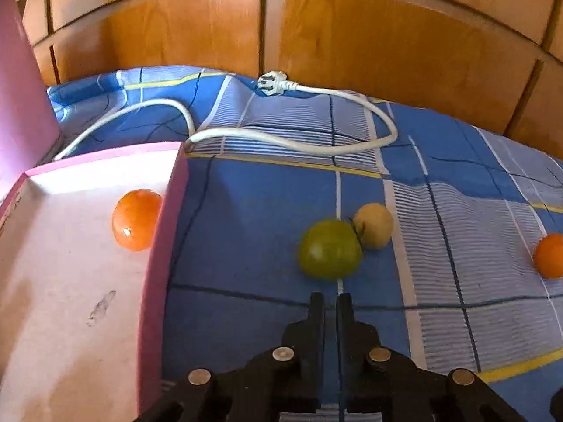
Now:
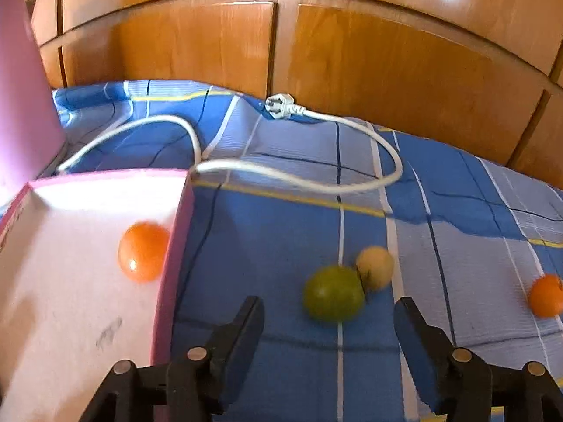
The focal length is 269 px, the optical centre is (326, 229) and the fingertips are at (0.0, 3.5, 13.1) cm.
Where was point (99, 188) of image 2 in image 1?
[93, 169]
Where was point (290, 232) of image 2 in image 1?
[285, 194]
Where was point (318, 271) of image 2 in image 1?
[312, 227]
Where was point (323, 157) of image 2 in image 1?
[317, 126]
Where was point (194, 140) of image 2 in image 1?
[188, 119]
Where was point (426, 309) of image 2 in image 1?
[429, 266]
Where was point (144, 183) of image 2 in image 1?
[137, 158]
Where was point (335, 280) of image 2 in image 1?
[330, 235]
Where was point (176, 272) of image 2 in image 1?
[170, 241]
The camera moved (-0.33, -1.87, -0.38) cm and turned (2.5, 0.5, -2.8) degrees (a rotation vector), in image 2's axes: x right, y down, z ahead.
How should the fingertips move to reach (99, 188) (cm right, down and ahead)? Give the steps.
Match in image 1: (93, 169)
Lens distortion: too large to triangulate
Estimated depth: about 15.1 cm
Right of the camera: about -17.8 cm
Down from the camera: about -3.2 cm
From the fingertips = (right, down, depth) - fingertips = (-17.8, -3.2, 15.1) - (0.0, 3.5, 13.1) = (-17.8, -6.7, 2.0) cm
Would closing now pinch that exact spot? no
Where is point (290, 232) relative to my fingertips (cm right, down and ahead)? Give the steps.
Match in image 1: (285, 194)
Lens distortion: small
With the camera's turn undone = (285, 194) rotated by (-2.5, -0.5, 2.8) degrees = (284, 204)
Parallax in y = 204 - 232 = -28 px
Pixels from centre = 204 - 229 = -25 px
Depth = (focal length * move down - pixels from centre * move ahead) / parallax = (269 * (-1.87) - (-25) * (-0.38)) / (-28) = (-503.03 - 9.5) / (-28) = -512.53 / (-28) = 18.3 cm
Right of the camera = (x - centre x) * depth / focal length = (290 - 326) * 18.3 / 269 = -2.4 cm
Down from the camera = (y - centre y) * depth / focal length = (232 - 229) * 18.3 / 269 = 0.2 cm
From the fingertips = (right, down, depth) - fingertips = (-2.4, 0.2, 18.3) - (0.0, 3.5, 13.1) = (-2.4, -3.3, 5.2) cm
Would closing now pinch that exact spot? no
